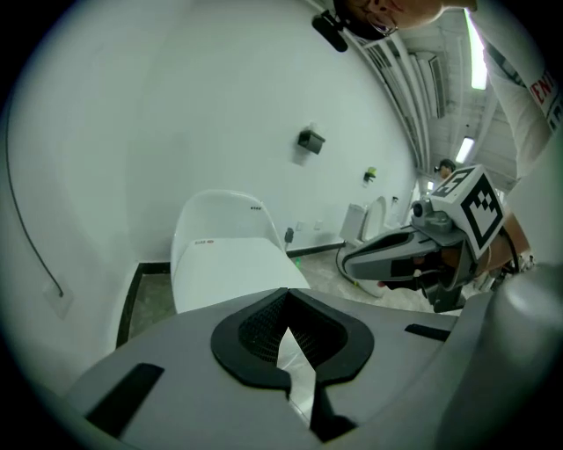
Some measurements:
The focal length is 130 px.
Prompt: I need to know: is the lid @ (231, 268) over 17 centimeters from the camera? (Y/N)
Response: Y

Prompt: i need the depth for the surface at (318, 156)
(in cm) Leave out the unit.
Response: 103.8

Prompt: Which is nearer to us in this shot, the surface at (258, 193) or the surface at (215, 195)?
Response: surface at (215, 195)

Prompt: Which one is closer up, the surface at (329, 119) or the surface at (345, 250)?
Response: surface at (329, 119)

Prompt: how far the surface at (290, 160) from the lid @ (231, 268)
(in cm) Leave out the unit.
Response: 84.2

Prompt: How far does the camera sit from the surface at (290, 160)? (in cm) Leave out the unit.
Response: 92.4

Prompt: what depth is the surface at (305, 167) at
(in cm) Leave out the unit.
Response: 101.4

